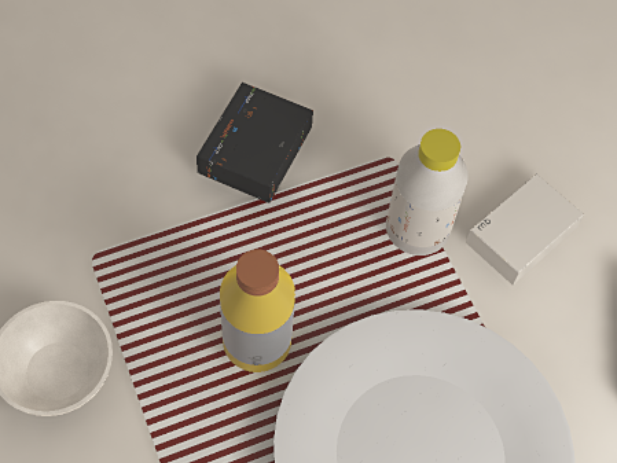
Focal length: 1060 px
- From the camera's point of view, is the bottle located at 257,312 or the box located at 524,228 farther away?
- The box
- Quick one: depth of the point at 210,280? [mm] No need to be exact. Write numbers in words.
- Eight hundred sixty-eight millimetres
- Can you tell how far the point at 544,456 is from the camera? [mm] No need to be exact. Write numbers in words.
- Seven hundred ninety-five millimetres
- Give an estimate of the distance between the point at 257,421 and the bottle located at 257,312. [mm] No need to be exact. Write numbers in words.
- One hundred nine millimetres
- What's the spatial distance between the box located at 524,228 and the point at 544,456? [mm] No need to be exact. Write numbers in words.
- One hundred eighty-nine millimetres
- What is the depth value of the point at 57,338? [mm] No need to be exact. Write numbers in words.
- Eight hundred thirty-three millimetres
- So how far is the point at 422,449 from the point at 510,252? [mm] No need to be exact. Write numbers in words.
- One hundred seventy-nine millimetres
